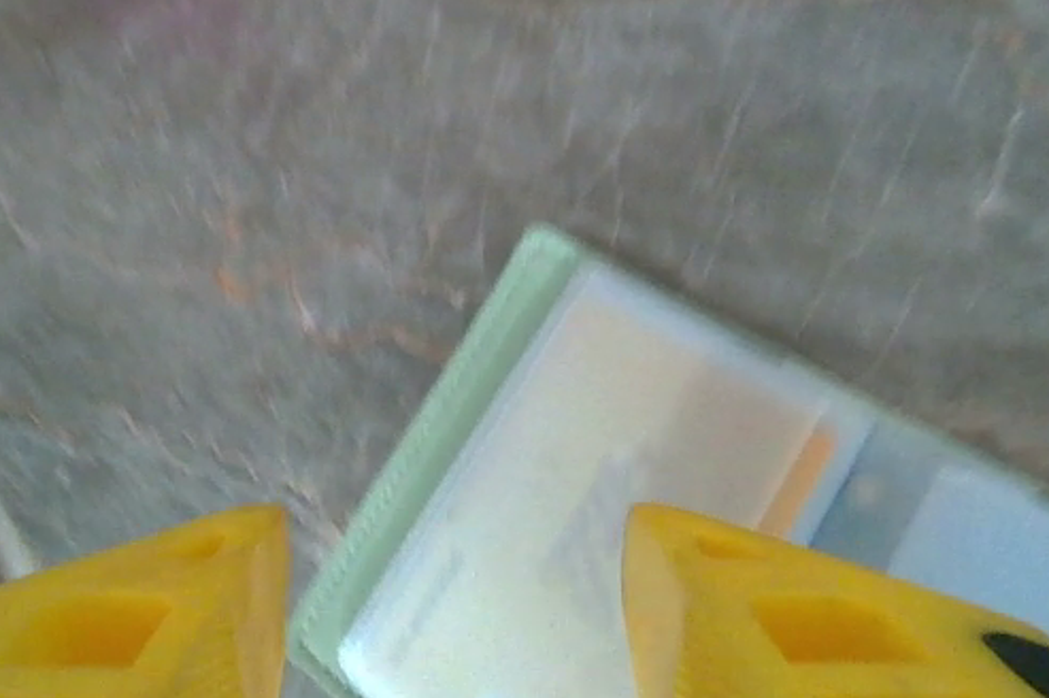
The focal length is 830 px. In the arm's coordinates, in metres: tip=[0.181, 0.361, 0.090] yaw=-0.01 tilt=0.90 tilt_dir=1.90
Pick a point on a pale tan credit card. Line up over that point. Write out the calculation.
Pale tan credit card: pixel (658, 462)
Where the gripper would land: (607, 550)
Gap right in the picture ≈ 0.011 m
Gap up in the picture ≈ 0.015 m
Picture right, in the arm's axes = (cos(yaw), sin(yaw)) = (cos(-0.01), sin(-0.01)) = (1.000, -0.010)
Picture up, in the arm's axes = (-sin(yaw), cos(yaw)) = (0.010, 1.000)
Move = gap right × picture right + gap up × picture up = 0.011 × (1.000, -0.010) + 0.015 × (0.010, 1.000) = (0.011, 0.015) m
New position = tip + move = (0.181, 0.361) + (0.011, 0.015) = (0.192, 0.376) m
Distance to move = √(0.011² + 0.015²) = 0.019 m
Lined up before the move (within 0.02 m)? 0.019 < 0.02, so yes
